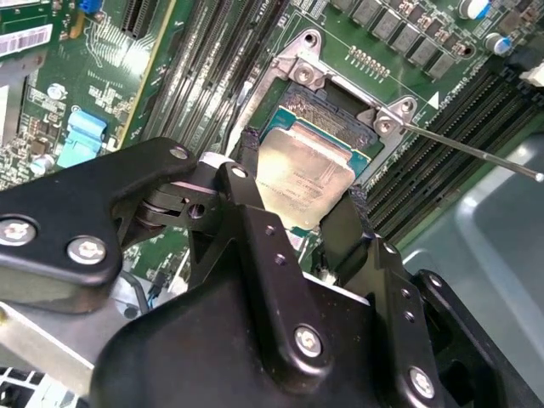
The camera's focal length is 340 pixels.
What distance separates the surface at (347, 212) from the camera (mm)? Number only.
143
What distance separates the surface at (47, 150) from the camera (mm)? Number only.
182
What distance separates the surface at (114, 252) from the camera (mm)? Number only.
64
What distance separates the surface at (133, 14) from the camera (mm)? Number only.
135
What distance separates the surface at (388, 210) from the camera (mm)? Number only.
193
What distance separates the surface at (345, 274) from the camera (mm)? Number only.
129
